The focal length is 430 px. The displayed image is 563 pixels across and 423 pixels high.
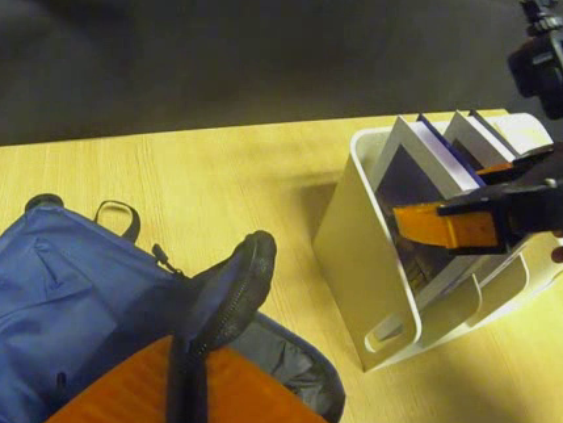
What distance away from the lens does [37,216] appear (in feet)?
1.171

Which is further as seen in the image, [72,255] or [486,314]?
[486,314]

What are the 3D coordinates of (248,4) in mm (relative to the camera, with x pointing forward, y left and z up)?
(443, 27, 276)

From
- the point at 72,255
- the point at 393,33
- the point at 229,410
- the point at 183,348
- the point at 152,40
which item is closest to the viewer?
the point at 229,410

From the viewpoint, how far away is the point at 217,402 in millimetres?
102

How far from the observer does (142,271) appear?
1.270 ft

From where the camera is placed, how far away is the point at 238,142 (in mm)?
649

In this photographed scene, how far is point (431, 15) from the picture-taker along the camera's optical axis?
1.792ft

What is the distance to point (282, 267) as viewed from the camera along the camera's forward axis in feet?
1.734

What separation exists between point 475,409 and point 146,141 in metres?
0.645

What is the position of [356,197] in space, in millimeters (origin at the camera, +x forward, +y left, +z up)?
(445, -80, 15)

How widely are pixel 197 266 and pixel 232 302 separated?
0.363 m

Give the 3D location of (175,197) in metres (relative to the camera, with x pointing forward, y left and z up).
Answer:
(0.562, 0.145, 0.021)

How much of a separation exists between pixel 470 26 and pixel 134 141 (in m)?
0.598

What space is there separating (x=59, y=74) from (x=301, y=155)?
0.385 metres

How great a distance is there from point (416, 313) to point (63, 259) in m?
0.331

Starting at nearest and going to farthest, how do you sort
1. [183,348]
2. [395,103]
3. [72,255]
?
[183,348], [72,255], [395,103]

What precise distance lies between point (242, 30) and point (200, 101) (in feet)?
0.482

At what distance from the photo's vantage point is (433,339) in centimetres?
45.2

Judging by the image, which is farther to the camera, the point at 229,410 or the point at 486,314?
the point at 486,314

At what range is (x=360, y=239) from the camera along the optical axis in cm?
44.8

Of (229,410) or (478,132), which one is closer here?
(229,410)

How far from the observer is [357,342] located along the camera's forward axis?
0.467 m
